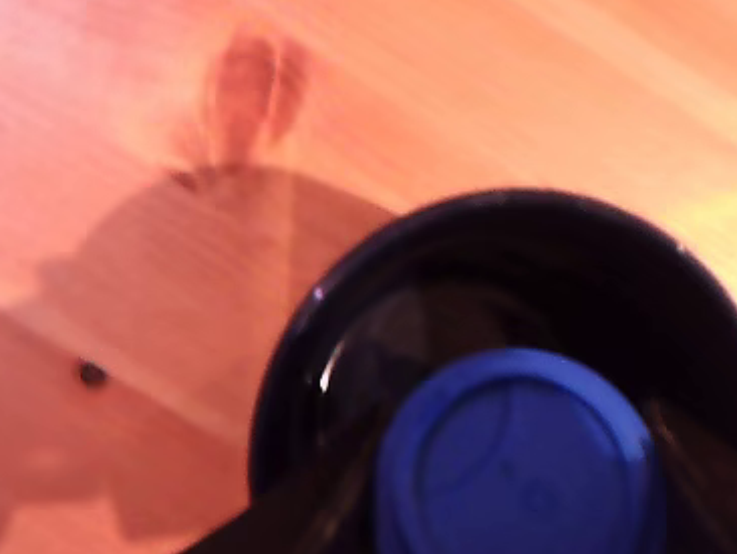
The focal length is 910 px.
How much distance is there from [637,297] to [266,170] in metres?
0.108

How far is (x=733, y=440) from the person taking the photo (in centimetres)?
15.1

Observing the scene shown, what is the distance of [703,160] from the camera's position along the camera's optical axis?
0.240 metres

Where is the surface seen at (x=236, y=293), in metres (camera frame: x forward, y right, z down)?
(0.232, -0.032, 0.004)

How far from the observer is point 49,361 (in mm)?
229

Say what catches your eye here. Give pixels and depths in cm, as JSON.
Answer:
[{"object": "mug", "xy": [715, 343], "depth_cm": 14.9}]

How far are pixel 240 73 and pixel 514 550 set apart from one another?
16.5cm

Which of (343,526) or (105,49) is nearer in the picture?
(343,526)

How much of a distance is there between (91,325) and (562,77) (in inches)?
5.33

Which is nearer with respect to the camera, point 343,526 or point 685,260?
point 343,526

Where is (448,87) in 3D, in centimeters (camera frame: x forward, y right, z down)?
(23.8, 2.1, -5.0)

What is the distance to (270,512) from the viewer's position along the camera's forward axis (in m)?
0.099

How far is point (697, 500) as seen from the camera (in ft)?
0.311

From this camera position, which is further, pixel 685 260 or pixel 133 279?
pixel 133 279

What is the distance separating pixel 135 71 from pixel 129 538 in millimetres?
113

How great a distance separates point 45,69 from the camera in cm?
23.4

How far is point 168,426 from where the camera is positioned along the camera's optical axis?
22.9 cm

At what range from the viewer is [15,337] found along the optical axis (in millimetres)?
229
